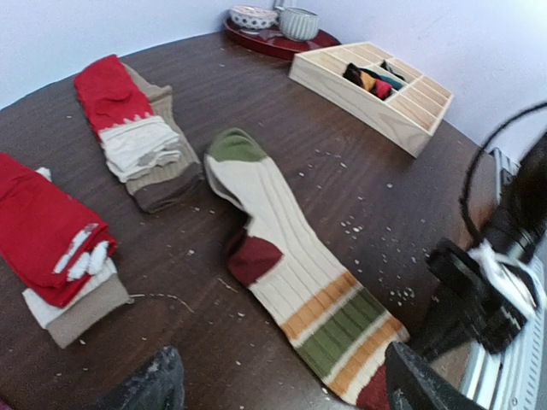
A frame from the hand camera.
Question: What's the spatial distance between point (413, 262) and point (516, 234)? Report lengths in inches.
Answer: They're about 5.2 inches apart.

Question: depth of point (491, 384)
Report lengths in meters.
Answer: Close to 0.213 meters.

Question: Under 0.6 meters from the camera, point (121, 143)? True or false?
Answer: true

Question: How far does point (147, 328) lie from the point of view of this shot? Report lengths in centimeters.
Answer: Depth: 19.3 centimeters.

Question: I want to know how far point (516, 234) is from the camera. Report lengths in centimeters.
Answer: 17.5 centimeters or so.

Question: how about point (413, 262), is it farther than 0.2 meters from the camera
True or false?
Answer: true

